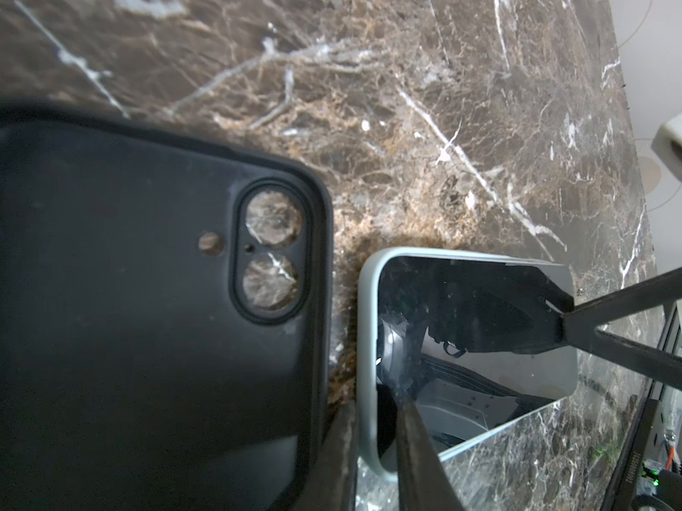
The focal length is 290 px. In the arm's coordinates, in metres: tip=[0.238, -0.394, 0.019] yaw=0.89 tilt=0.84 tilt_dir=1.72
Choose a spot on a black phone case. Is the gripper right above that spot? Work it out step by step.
Black phone case: at (148, 398)
Going straight down, the gripper lands at: (374, 420)
Offset right in the picture ≈ -0.060 m
Offset up in the picture ≈ 0.017 m
Picture right, in the arm's axes = (cos(yaw), sin(yaw)) = (cos(0.89), sin(0.89)) = (0.629, 0.777)
Picture up, in the arm's axes = (-sin(yaw), cos(yaw)) = (-0.777, 0.629)
Move = offset right × picture right + offset up × picture up = -0.060 × (0.629, 0.777) + 0.017 × (-0.777, 0.629) = (-0.051, -0.036) m
Goal = tip + move = (0.238, -0.394) + (-0.051, -0.036) = (0.187, -0.430) m
Distance to move = √((-0.051)² + (-0.036)²) = 0.062 m
Lined up (within 0.02 m)? 0.062 ≥ 0.02, so no
